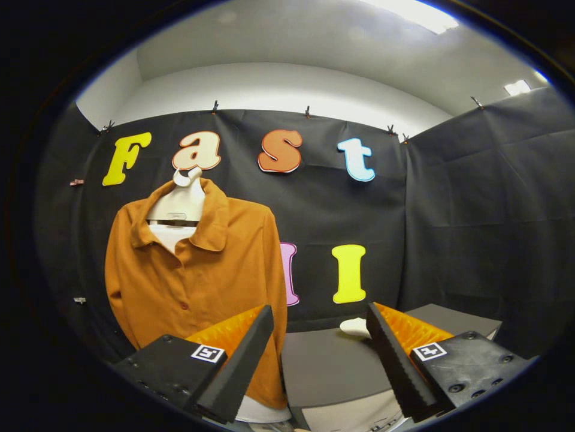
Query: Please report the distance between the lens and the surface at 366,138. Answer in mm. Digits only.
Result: 1026
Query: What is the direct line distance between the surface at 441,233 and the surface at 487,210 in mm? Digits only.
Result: 301
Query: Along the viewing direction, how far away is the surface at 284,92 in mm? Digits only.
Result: 1257
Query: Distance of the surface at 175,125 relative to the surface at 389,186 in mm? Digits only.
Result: 1246
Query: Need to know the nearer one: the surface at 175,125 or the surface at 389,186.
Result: surface at 175,125
